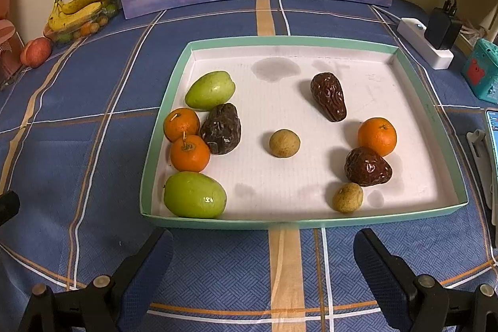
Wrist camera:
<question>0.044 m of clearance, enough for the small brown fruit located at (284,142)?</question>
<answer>Yes.</answer>
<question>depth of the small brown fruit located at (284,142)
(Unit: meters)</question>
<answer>Around 0.21 m.</answer>
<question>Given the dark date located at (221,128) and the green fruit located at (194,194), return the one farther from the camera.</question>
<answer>The dark date.</answer>
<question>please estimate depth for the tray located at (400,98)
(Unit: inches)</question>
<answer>Around 10 in.</answer>
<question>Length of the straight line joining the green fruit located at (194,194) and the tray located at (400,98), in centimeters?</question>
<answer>Around 26 cm.</answer>
